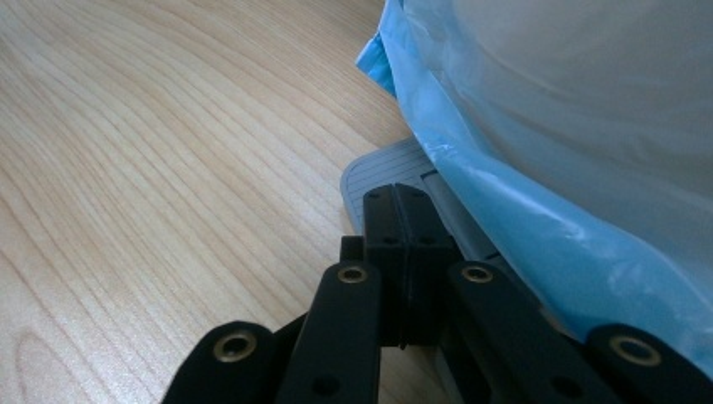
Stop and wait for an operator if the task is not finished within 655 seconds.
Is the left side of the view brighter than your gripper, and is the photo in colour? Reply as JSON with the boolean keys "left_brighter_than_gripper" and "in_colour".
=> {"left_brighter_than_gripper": true, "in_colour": true}
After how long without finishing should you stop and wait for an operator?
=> 655 seconds
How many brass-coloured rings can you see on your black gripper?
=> Four
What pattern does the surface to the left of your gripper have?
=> Wood grain
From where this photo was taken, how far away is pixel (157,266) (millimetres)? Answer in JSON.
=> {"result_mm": 119}
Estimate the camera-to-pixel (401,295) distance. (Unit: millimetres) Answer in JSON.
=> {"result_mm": 78}
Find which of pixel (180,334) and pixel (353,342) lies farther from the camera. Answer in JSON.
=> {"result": "pixel (180,334)"}
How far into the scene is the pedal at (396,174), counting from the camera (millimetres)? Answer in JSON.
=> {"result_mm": 115}
